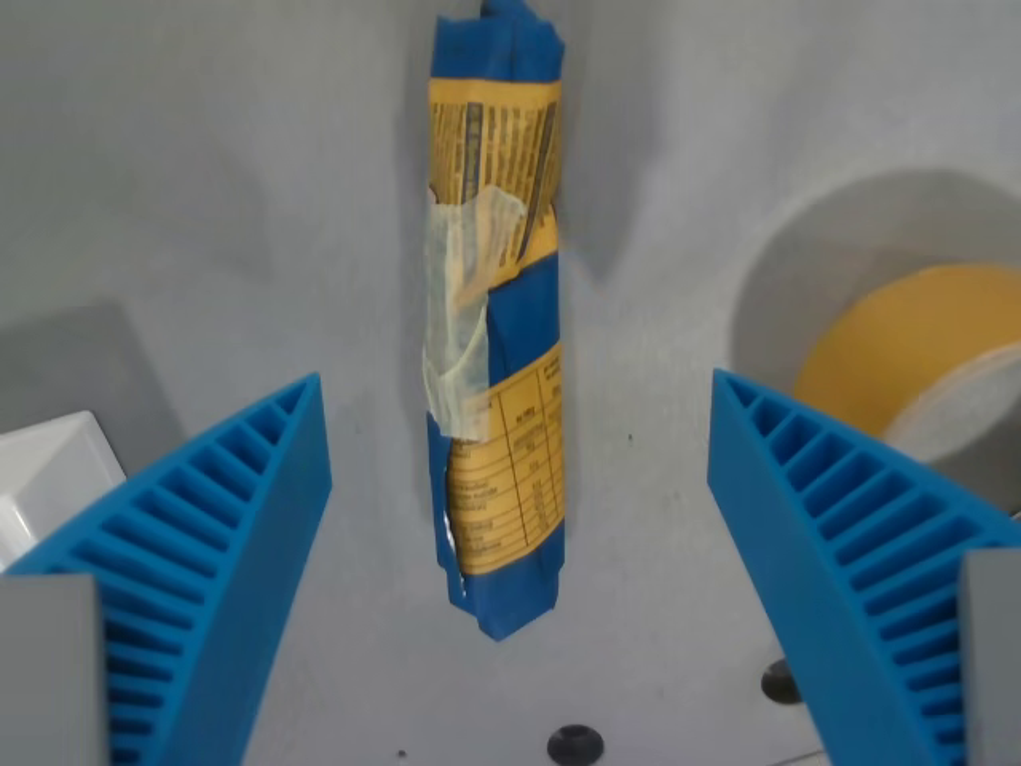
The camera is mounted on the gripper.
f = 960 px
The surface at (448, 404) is 0.04 meters above the table.
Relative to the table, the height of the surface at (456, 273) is 0.04 meters.
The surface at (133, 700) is 0.17 meters above the table.
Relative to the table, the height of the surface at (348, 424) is 0.00 meters.
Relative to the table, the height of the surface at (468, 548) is 0.04 meters.
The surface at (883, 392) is 0.04 meters above the table.
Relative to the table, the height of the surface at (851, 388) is 0.03 meters.
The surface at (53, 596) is 0.17 meters above the table.
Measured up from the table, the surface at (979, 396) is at 0.00 meters.
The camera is 0.24 meters above the table.
